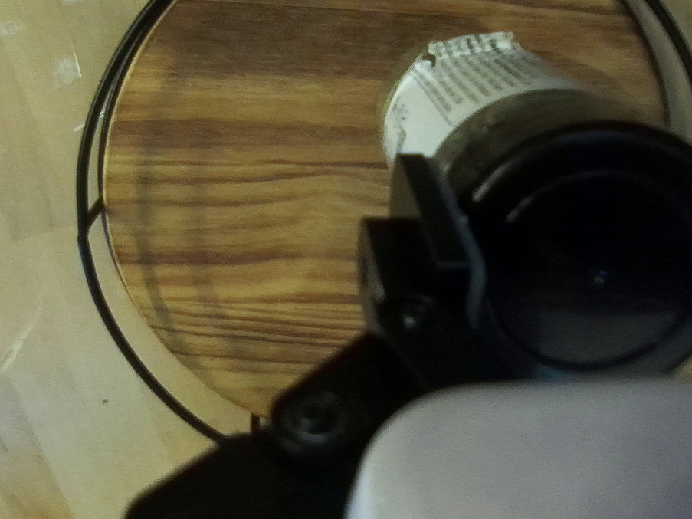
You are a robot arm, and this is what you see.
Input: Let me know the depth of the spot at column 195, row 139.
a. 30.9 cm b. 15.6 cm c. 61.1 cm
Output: a.
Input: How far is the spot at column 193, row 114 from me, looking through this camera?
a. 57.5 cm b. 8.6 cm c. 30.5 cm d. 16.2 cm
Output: c.
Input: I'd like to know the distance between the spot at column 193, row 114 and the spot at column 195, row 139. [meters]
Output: 0.010 m
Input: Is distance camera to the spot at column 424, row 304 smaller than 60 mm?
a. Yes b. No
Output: b.
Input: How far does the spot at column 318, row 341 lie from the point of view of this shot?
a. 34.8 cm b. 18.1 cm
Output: a.
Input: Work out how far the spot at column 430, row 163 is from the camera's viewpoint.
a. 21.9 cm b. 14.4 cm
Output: b.
